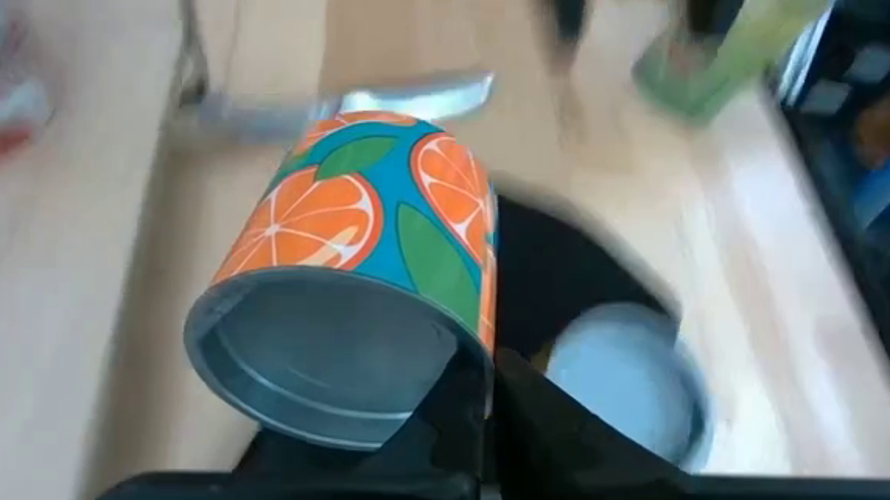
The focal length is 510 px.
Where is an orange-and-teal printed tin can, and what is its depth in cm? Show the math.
Position in the image: (335, 315)
Opposite edges: (283, 432), (462, 144)
Span in pixels = √((462 − 283)² + (432 − 144)²) = 339 px
Real span ≈ 8.2 cm
Distance from the camera = focal length × real span ÷ span in pixels = 510 × 8.2 ÷ 339 = 12.3 cm
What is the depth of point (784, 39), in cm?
28.9
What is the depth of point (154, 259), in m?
0.205
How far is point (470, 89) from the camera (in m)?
0.287
